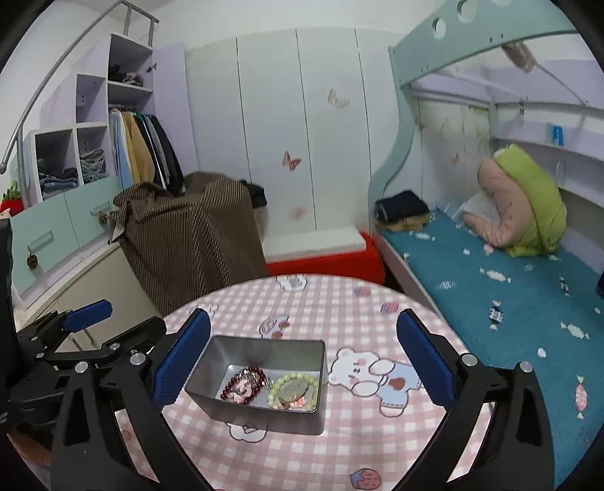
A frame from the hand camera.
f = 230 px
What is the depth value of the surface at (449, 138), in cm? It's roughly 130 cm from the lens.
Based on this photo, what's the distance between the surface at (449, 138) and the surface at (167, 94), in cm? About 197 cm apart.
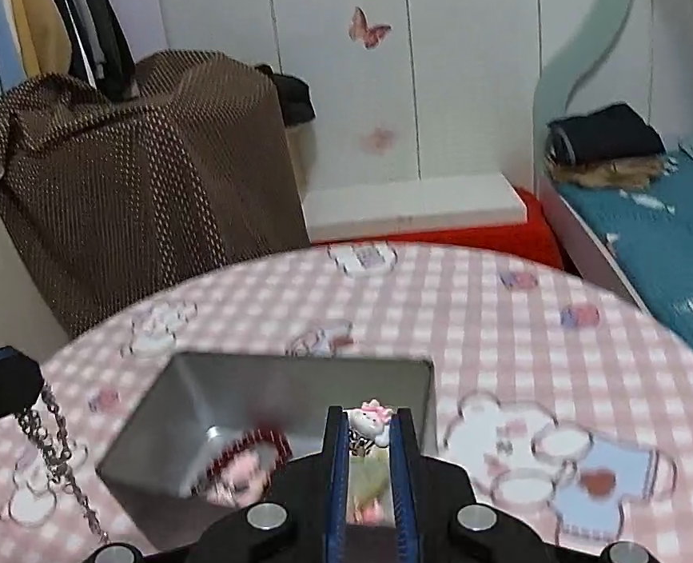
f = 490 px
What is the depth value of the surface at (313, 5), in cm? It's roughly 129 cm from the lens.
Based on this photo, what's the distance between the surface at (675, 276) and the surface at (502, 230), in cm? About 50 cm apart.
